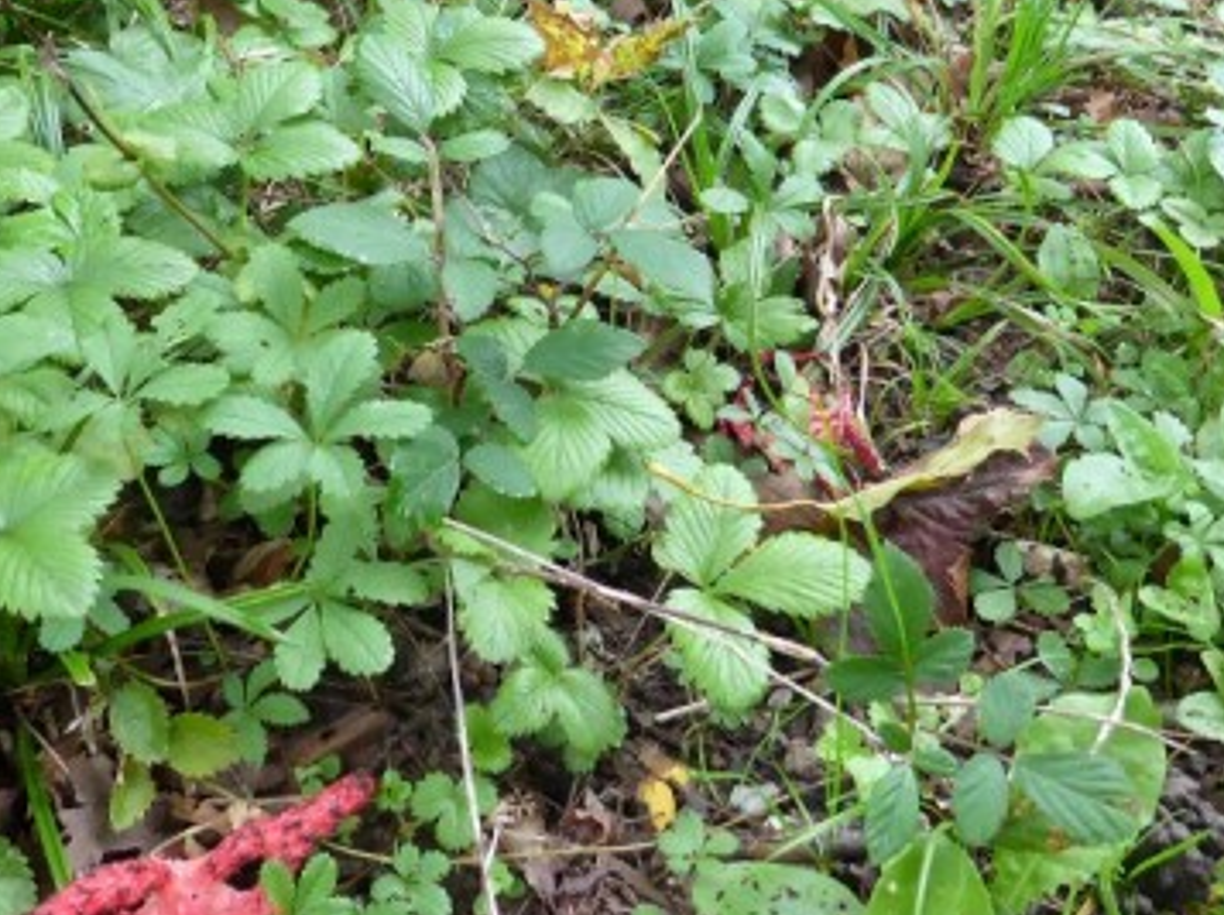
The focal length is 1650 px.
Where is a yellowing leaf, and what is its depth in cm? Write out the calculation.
Position in the image: (948, 460)
Opposite edges: (838, 515), (1037, 416)
Size in pixels = sqrt((1037 - 838)^2 + (515 - 416)^2) = 222 px
Real size ≈ 8.8 cm
Distance from the camera = focal length * real size / size in pixels = 1650 * 8.8 / 222 = 65.4 cm
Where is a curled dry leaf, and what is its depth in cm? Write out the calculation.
Position in the image: (961, 522)
Opposite edges: (920, 567), (1040, 447)
Size in pixels = sqrt((1040 - 920)^2 + (567 - 447)^2) = 170 px
Real size ≈ 6.5 cm
Distance from the camera = focal length * real size / size in pixels = 1650 * 6.5 / 170 = 63.1 cm
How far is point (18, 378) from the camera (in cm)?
54.7
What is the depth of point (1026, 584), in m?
0.62
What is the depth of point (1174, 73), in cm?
83.3
